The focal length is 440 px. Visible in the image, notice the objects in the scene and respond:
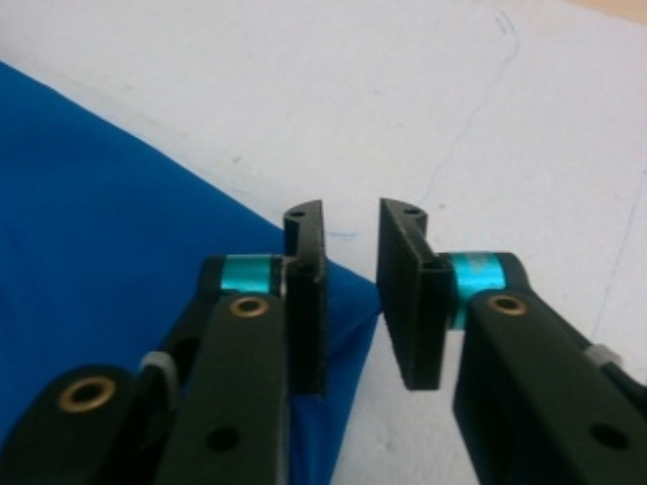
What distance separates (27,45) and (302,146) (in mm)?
171

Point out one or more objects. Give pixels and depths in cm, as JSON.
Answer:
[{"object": "cloth", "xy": [61, 233], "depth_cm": 16.0}]

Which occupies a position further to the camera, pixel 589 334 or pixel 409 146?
pixel 409 146

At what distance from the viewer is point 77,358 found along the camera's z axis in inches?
5.26

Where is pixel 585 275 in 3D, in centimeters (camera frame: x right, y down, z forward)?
(9.2, 1.2, 15.7)

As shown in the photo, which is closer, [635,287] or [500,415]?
[500,415]

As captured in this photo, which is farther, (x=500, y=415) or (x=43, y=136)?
(x=43, y=136)

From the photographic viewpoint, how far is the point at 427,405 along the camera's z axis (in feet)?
0.437

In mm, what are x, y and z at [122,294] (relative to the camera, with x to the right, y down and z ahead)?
(-68, 17, 145)

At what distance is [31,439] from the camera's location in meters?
0.050

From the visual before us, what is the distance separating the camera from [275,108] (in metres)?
0.202

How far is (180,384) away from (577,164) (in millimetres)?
180

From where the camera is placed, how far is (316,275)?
0.082 m

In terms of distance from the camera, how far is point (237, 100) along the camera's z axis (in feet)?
0.676

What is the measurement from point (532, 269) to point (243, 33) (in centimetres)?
18.6

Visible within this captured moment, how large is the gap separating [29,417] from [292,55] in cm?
20.8

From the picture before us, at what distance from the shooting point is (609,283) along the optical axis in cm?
15.5

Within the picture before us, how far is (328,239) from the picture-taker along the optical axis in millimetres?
164
